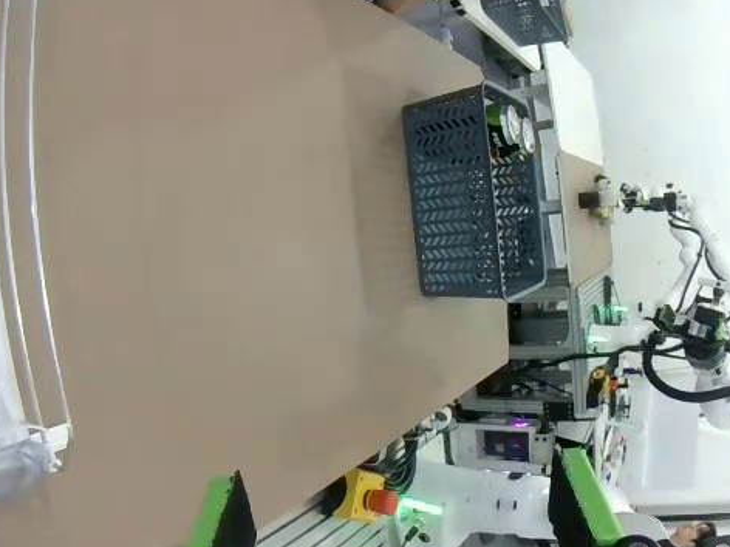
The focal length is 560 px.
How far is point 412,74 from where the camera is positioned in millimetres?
811

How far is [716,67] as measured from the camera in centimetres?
353.8

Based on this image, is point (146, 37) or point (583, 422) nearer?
point (146, 37)

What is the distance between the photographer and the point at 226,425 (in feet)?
1.554

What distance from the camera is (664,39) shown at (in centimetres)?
373.5

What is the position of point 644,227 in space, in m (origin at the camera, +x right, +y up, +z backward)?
(2.115, 0.379, -3.892)

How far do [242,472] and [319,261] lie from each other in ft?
0.778

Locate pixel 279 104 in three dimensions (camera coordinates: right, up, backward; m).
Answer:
(-0.089, 0.176, -0.558)

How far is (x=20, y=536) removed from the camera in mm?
299

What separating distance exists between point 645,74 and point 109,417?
14.901ft

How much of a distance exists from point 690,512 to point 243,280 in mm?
4869

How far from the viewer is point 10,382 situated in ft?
1.014

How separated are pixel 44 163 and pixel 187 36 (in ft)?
0.610

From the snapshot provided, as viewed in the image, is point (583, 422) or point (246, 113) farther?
point (583, 422)

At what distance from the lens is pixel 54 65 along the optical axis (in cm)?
34.8

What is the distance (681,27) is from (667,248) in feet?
5.894

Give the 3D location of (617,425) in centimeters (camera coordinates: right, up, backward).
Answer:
(131.5, -77.7, -262.5)

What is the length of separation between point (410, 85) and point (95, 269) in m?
0.572

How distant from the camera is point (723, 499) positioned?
376.7 cm

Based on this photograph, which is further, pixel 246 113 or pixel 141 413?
pixel 246 113

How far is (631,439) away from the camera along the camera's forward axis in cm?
260.0

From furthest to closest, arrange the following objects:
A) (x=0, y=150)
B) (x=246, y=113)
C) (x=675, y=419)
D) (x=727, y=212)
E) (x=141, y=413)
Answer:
(x=727, y=212)
(x=675, y=419)
(x=246, y=113)
(x=141, y=413)
(x=0, y=150)

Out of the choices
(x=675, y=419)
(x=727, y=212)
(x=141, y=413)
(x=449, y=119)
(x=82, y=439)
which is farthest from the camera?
(x=727, y=212)
